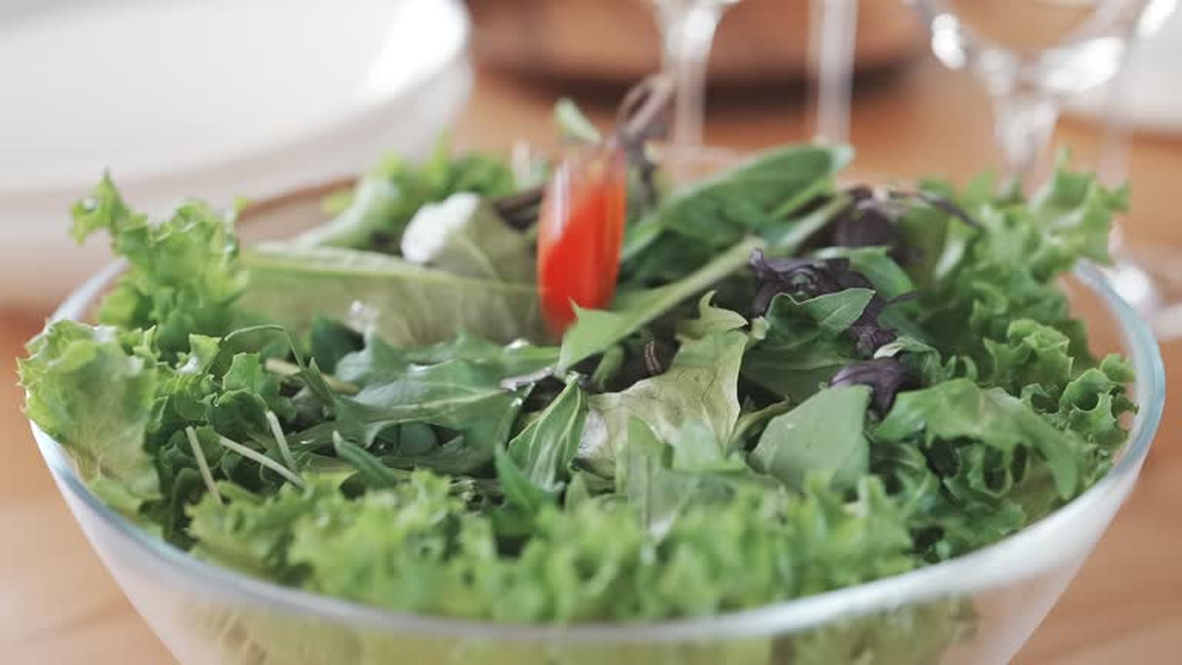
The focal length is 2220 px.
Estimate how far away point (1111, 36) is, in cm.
65.3
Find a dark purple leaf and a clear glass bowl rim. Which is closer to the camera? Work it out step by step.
Dark purple leaf: pixel (821, 285), depth: about 47.1 cm
Clear glass bowl rim: pixel (733, 624), depth: about 37.1 cm
Comparison: 37.1 < 47.1
Answer: clear glass bowl rim
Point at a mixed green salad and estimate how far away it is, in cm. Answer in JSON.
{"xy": [613, 422], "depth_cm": 44.4}
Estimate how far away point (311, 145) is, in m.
0.643
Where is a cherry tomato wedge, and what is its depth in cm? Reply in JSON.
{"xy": [582, 234], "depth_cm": 49.1}
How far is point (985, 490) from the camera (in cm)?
42.1
